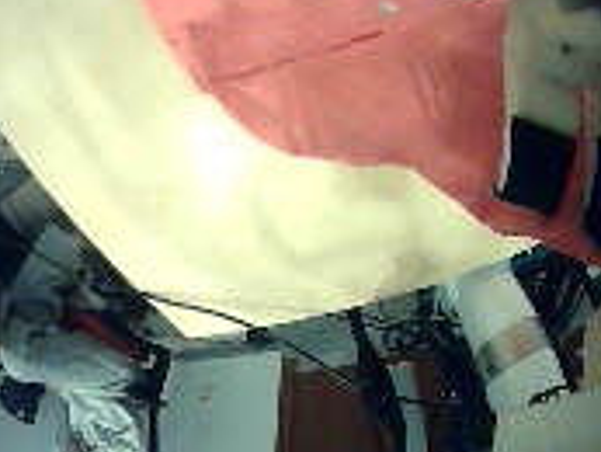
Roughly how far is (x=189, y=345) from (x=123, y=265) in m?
1.634

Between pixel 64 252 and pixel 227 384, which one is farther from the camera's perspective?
pixel 227 384

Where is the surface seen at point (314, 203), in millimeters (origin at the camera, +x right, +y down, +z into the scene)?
(13, -20, 232)

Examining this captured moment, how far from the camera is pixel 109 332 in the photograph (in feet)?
2.548

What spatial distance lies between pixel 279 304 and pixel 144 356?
990mm

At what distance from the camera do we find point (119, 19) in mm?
125

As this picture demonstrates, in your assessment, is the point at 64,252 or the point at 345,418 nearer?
the point at 64,252

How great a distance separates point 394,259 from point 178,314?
0.922 ft

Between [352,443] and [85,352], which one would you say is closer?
[85,352]

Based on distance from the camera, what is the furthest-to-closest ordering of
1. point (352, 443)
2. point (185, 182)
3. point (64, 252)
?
1. point (352, 443)
2. point (64, 252)
3. point (185, 182)

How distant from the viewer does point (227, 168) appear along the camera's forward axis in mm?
205

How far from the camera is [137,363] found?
83.3cm

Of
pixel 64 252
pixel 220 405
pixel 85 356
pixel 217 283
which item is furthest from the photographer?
pixel 220 405

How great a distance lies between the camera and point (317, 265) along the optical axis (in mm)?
276

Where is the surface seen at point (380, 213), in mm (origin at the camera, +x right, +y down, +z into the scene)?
(73, -11, 243)

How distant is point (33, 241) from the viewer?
1.031 meters

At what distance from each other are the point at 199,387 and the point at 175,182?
71.03 inches

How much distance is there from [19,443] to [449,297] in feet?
7.614

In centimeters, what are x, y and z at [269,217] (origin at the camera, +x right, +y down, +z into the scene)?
(-2.8, -0.8, 23.6)

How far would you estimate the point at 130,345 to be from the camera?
0.844 metres

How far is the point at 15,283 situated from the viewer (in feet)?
1.861

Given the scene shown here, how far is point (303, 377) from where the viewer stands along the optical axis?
4.893 ft

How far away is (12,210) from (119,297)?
0.877 metres
